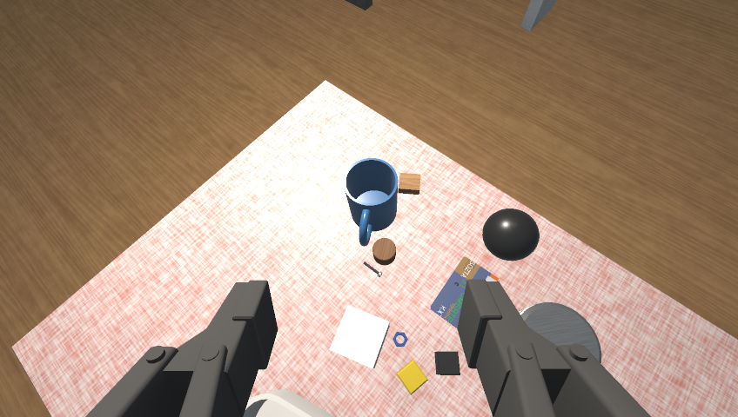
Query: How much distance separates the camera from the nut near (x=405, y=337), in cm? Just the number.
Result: 39.4
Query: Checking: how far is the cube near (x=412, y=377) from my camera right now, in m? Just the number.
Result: 0.360
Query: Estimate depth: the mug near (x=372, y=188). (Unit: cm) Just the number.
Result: 48.2
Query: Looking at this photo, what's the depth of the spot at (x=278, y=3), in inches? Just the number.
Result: 76.7
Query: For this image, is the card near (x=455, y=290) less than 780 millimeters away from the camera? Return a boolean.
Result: True
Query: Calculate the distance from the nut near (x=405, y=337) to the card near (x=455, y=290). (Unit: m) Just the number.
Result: 0.089
